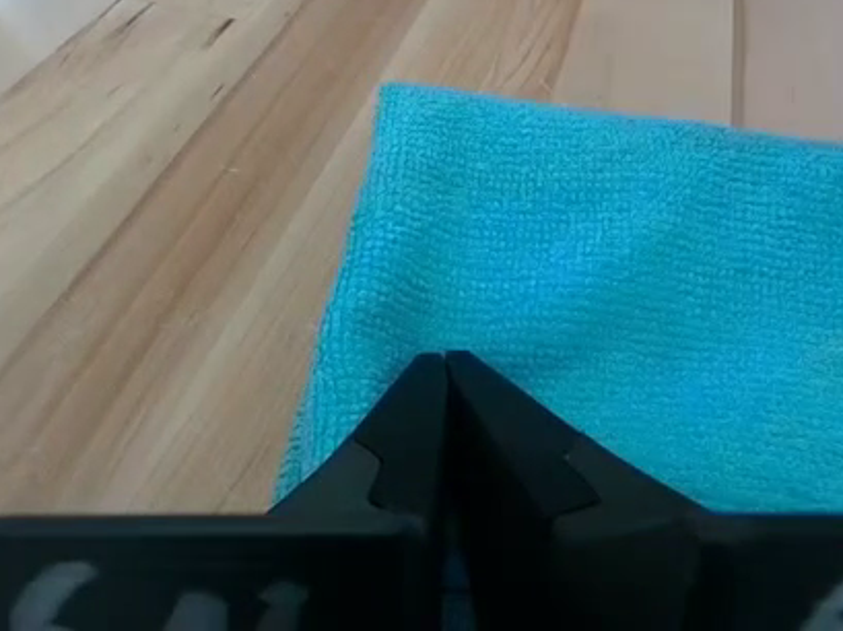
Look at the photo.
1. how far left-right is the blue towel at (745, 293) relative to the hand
right 57 millimetres
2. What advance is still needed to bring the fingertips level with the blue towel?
about 15 millimetres
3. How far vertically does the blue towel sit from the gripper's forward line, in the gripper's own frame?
up 10 millimetres
